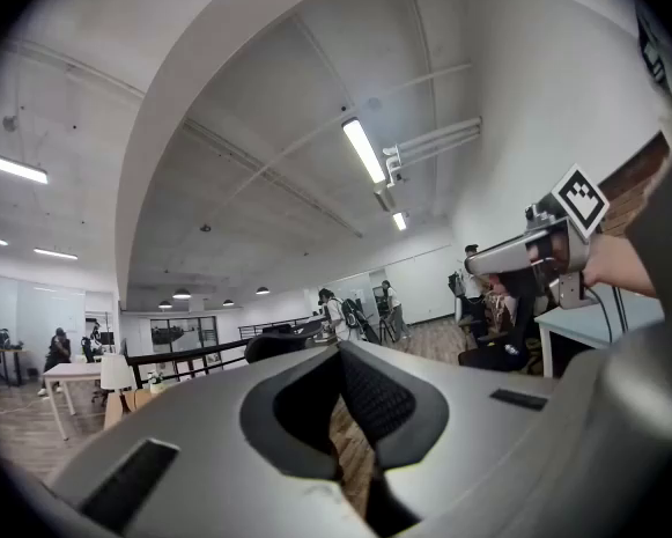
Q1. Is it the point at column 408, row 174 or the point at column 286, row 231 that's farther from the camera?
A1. the point at column 286, row 231

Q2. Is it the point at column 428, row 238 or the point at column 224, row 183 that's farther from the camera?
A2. the point at column 428, row 238

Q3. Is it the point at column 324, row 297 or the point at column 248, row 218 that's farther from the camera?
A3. the point at column 248, row 218

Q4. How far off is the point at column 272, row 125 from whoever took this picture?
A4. about 166 cm

